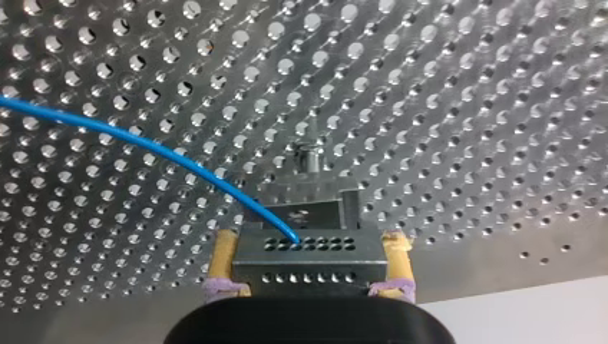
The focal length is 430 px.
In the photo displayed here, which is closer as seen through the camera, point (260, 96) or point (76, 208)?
point (260, 96)

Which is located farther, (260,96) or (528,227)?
(528,227)

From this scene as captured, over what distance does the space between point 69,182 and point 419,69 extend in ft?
0.76

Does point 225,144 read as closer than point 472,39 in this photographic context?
No

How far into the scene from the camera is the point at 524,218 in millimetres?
298

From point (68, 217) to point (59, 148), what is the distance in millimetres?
56

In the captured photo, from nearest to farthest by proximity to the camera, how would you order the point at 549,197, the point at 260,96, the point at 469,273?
the point at 260,96
the point at 549,197
the point at 469,273

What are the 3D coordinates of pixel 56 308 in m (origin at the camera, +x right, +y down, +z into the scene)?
(-0.203, 0.102, 0.354)

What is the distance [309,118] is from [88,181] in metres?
0.15

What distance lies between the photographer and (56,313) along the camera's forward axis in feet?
1.17

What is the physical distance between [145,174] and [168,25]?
10.0 cm

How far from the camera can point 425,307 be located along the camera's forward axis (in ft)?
1.15

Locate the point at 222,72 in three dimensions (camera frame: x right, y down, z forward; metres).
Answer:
(-0.046, -0.062, 0.241)

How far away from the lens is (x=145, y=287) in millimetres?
339

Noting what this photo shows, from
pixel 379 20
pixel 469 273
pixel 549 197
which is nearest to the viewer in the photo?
pixel 379 20

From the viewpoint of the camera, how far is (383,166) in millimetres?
276

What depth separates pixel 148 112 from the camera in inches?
10.14

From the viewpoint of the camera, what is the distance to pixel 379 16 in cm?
22.4

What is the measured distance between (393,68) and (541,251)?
183 millimetres

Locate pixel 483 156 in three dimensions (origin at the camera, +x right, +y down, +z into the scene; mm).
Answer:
(111, -17, 271)

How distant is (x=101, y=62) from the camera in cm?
23.8

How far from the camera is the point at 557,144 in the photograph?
0.27m

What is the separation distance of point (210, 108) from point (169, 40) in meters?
0.04
